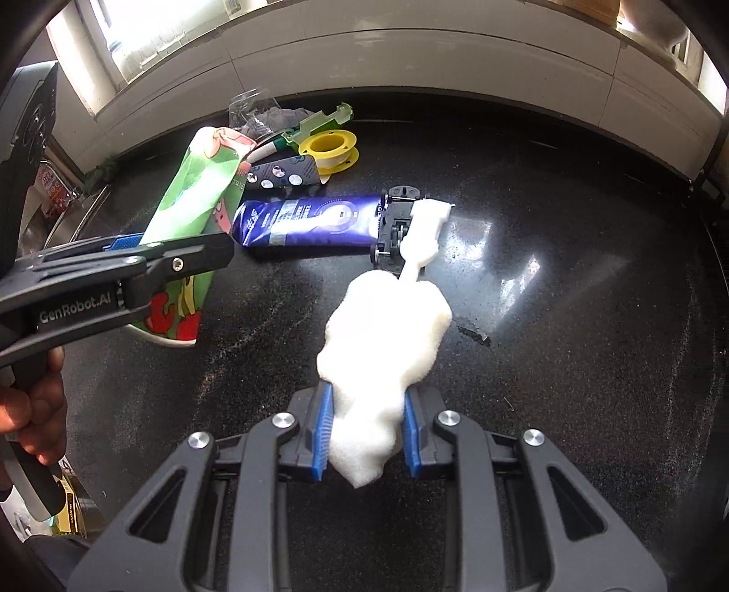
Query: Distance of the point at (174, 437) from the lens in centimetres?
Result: 14.9
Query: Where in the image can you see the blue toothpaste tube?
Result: (310, 221)
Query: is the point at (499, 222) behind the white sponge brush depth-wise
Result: yes
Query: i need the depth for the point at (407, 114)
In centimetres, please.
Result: 26.1
